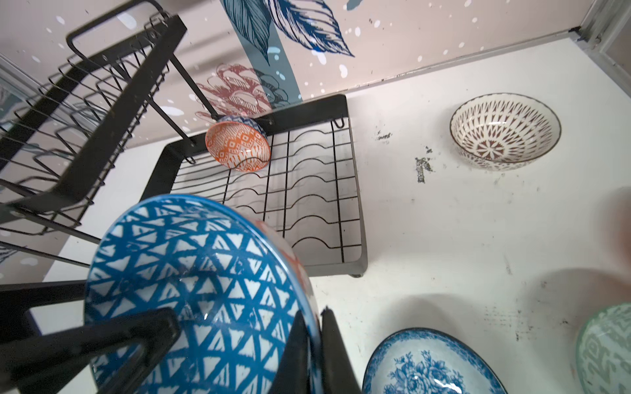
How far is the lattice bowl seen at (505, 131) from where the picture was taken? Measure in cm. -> Relative to the camera, the lattice bowl seen at (505, 131) sits at a depth of 32.1 cm.
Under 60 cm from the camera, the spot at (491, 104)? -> Yes
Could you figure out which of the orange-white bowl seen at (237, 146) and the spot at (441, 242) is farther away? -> Between the spot at (441, 242) and the orange-white bowl seen at (237, 146), the one that lies farther from the camera is the orange-white bowl seen at (237, 146).
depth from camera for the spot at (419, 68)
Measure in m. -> The depth of the spot at (419, 68) is 0.494 m.
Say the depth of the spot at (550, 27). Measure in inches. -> Measured from the camera, the spot at (550, 27) is 16.5 in away.
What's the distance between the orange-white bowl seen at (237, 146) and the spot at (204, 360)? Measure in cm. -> The estimated distance from the spot at (204, 360) to the orange-white bowl seen at (237, 146) is 37.5 cm.
